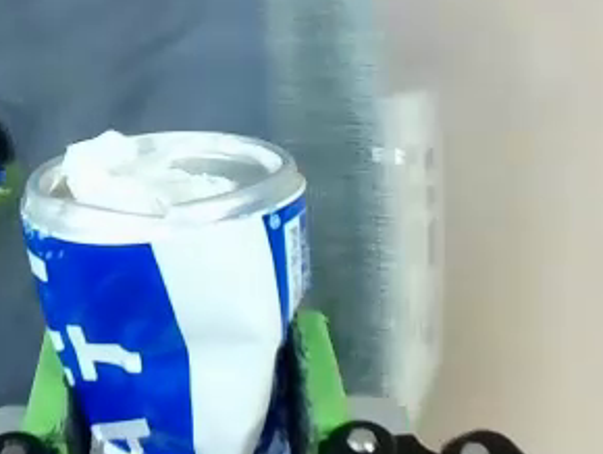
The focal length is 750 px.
<question>What's the depth of the blue can @ <171, 363> in this frame? In meters, please. Number only.</question>
<answer>0.122</answer>
<question>Which is nearest the camera out of pixel <252, 250> and pixel <495, 271>?</question>
<answer>pixel <252, 250></answer>
<question>Pixel <404, 169> is how far from the blue can @ <171, 363>? In meters, please. Number only.</question>
<answer>0.191</answer>
<question>Depth reading at pixel <547, 452>? In meters, please. Number only.</question>
<answer>0.327</answer>
<question>Which is farther out, pixel <354, 5> or pixel <404, 169>?</question>
<answer>pixel <404, 169></answer>
